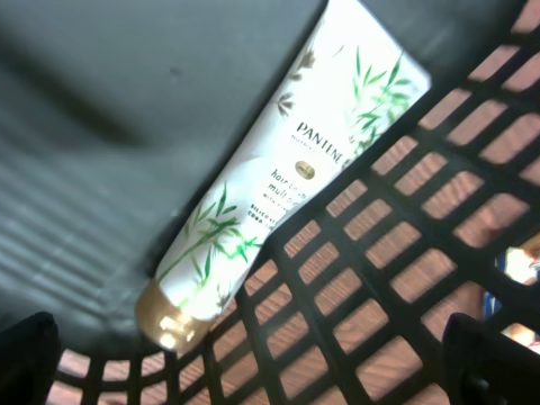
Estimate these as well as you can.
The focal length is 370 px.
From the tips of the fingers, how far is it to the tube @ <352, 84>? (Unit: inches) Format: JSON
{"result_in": 5.7}
